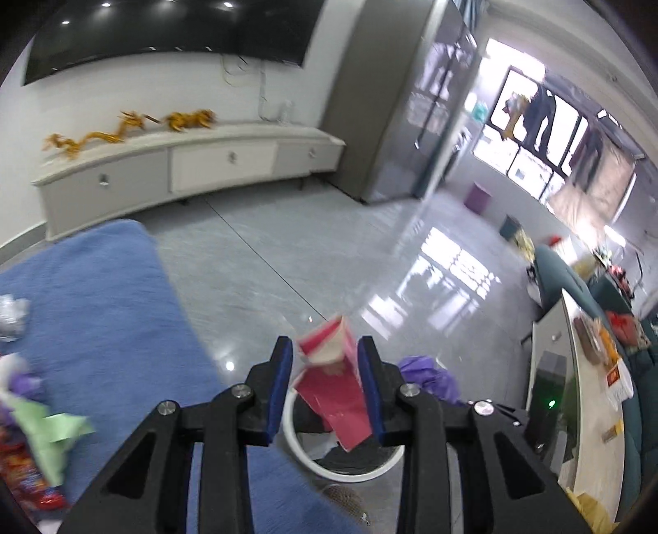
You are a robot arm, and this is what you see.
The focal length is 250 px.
camera-to-spot at pixel x=514, y=157 distance - 2.5 m.
the spot at pixel x=411, y=247 range from camera - 1.5 m.
depth at the spot at pixel x=125, y=343 - 0.2 m.
camera range to the spot at pixel x=484, y=330 - 1.1 m.
the spot at pixel x=411, y=247 distance from the spot at pixel x=514, y=157 - 2.8 m.
the spot at pixel x=131, y=285/the spot at pixel x=366, y=90 closer to camera - The spot at pixel x=131, y=285.
